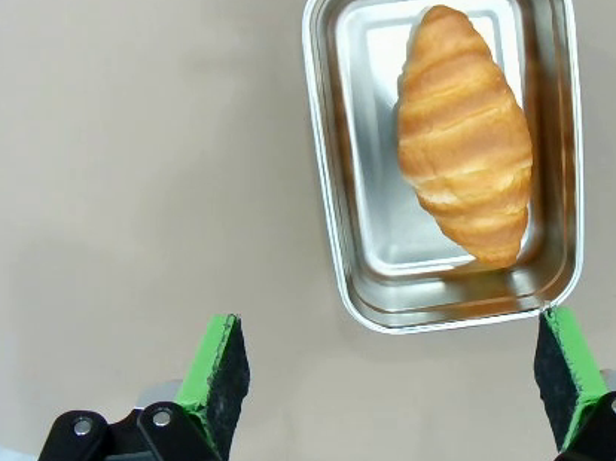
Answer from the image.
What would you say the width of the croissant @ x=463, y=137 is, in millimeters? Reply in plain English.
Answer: The real-world width of the croissant @ x=463, y=137 is close to 68mm.
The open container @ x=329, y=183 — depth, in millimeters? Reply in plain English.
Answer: From the viewpoint of this photo, the open container @ x=329, y=183 is 261mm away.
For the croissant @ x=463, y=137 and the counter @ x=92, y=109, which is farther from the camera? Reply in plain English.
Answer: In terms of distance to the camera, between the croissant @ x=463, y=137 and the counter @ x=92, y=109 the larger belongs to the counter.
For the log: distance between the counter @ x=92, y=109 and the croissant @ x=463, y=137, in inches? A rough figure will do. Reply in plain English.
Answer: The distance of the counter @ x=92, y=109 from the croissant @ x=463, y=137 is about 9in.
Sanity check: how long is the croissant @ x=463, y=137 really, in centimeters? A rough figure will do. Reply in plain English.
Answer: At full length, the croissant @ x=463, y=137 measures close to 13cm.
